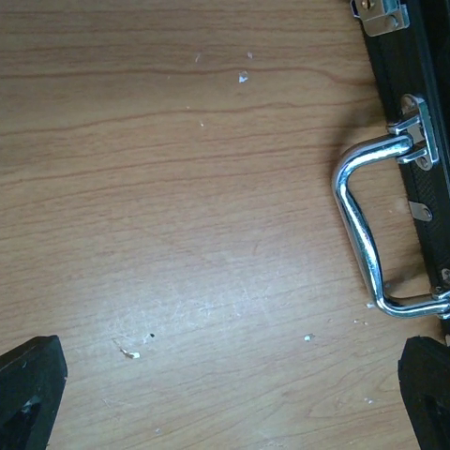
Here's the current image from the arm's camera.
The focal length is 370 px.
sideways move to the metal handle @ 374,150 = Right 6.3 cm.
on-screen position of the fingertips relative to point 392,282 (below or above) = Below.
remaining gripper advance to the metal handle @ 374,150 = 9.0 cm.
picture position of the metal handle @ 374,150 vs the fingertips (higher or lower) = Higher.
